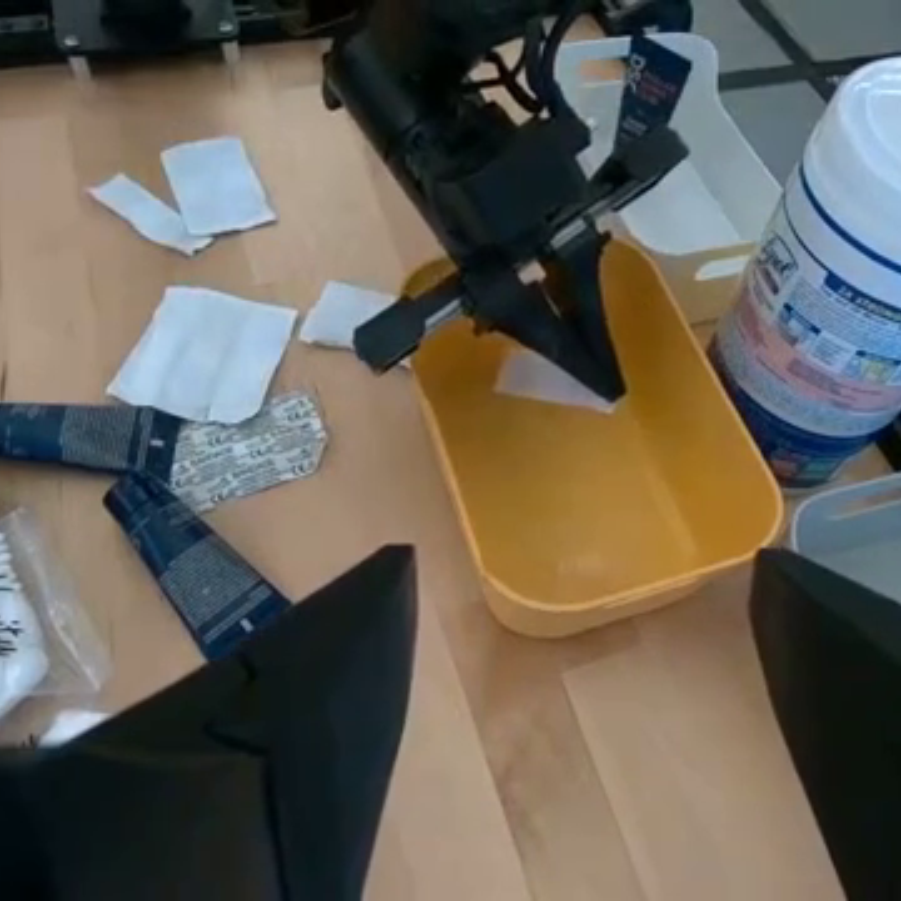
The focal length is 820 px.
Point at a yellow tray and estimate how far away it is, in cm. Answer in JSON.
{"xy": [624, 501], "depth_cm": 45.3}
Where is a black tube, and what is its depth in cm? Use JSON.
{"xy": [111, 439], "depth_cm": 42.4}
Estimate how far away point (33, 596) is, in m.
0.370
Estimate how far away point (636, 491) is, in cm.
45.7
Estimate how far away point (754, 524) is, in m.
0.386
